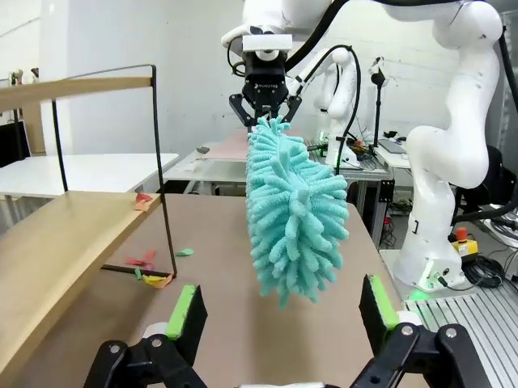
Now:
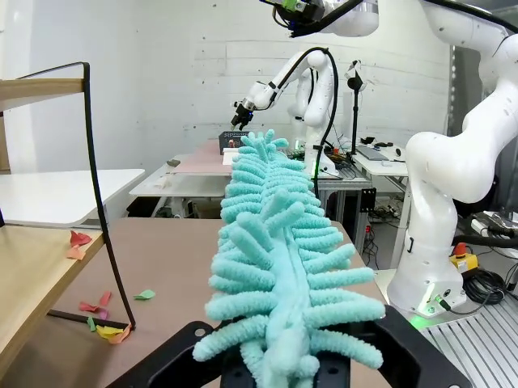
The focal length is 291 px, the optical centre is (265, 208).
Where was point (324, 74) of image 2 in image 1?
[347, 70]
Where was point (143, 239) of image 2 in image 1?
[181, 211]
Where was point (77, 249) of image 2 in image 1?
[143, 203]
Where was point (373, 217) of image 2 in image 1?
[393, 210]
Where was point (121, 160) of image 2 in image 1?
[152, 146]
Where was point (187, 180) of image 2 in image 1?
[216, 166]
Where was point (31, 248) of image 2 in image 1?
[100, 205]
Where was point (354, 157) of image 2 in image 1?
[375, 149]
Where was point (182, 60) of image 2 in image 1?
[212, 51]
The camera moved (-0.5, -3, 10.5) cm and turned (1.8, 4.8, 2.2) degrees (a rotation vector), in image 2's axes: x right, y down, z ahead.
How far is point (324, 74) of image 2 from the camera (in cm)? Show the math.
Same point in image 1: (347, 70)
Lens distortion: too large to triangulate
Depth ≈ 140.4 cm
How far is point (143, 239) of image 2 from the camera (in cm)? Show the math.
Same point in image 1: (181, 211)
Lens distortion: too large to triangulate
Depth ≈ 62.0 cm
